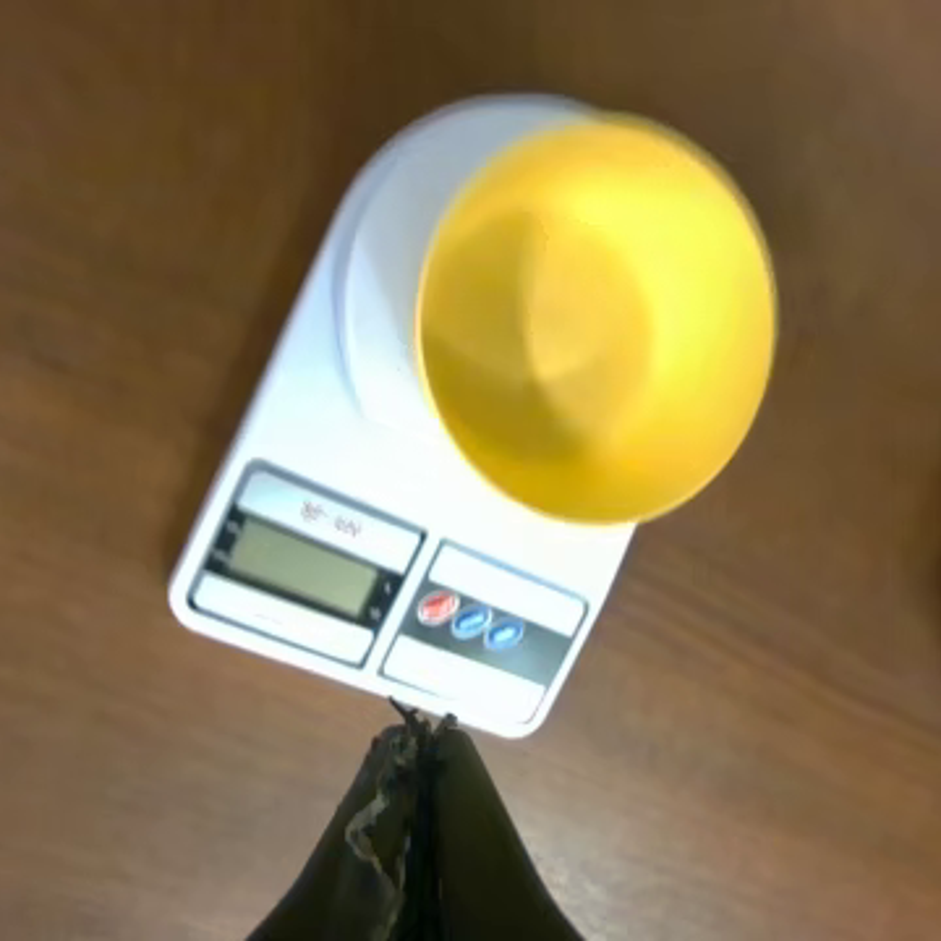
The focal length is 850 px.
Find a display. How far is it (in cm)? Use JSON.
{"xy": [278, 560], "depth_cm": 29.1}
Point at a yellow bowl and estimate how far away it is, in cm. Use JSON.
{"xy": [599, 291], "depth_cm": 29.4}
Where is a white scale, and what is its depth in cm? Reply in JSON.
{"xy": [367, 565], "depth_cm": 30.0}
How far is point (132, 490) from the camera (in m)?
0.290
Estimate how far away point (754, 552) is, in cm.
37.8
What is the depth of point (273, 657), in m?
0.312
